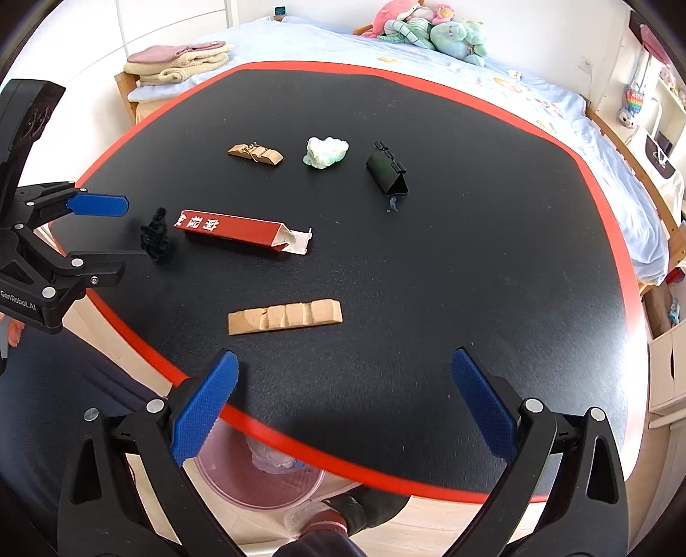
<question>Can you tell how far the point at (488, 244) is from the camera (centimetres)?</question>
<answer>16.5 centimetres.</answer>
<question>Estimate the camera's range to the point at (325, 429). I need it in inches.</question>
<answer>4.2 inches.</answer>
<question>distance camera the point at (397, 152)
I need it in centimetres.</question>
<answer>21.4 centimetres.</answer>
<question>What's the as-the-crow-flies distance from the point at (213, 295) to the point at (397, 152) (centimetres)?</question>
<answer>18.9 centimetres.</answer>
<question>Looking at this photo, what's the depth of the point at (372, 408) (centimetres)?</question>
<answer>11.2 centimetres.</answer>
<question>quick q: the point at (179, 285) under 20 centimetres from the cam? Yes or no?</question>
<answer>Yes.</answer>
